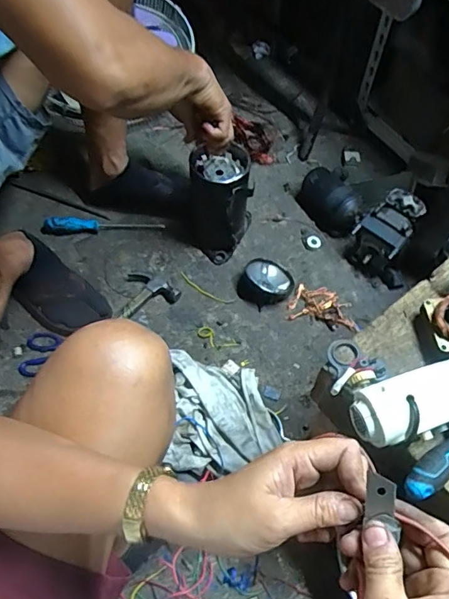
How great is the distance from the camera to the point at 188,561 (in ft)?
2.424

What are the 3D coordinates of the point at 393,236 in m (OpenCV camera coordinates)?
(0.347, -0.124, 0.984)

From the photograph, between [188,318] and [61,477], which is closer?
[61,477]

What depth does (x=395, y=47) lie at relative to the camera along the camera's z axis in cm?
111.8

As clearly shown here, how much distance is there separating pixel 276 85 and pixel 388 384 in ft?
3.788

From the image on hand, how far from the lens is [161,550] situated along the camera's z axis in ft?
2.442

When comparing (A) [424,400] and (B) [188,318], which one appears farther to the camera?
(B) [188,318]

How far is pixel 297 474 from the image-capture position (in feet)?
0.991

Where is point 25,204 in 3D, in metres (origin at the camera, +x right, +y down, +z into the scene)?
(-0.433, -0.201, 1.108)

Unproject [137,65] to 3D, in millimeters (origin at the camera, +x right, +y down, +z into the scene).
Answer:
(-95, -256, 568)

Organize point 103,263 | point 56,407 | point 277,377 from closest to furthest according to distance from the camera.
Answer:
point 56,407 → point 277,377 → point 103,263

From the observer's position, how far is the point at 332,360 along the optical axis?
585 mm

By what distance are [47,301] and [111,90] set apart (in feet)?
1.634

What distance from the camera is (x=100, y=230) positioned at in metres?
1.085

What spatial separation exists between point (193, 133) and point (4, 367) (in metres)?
0.549

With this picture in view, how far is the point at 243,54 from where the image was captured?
4.876 ft

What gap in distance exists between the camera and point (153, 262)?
1048 millimetres

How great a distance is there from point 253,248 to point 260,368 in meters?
0.298

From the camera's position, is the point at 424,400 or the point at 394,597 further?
the point at 424,400

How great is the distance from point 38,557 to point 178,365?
0.453m

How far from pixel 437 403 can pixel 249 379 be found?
407 millimetres

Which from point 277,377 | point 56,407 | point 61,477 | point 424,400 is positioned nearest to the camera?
point 61,477

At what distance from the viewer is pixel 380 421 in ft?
1.584
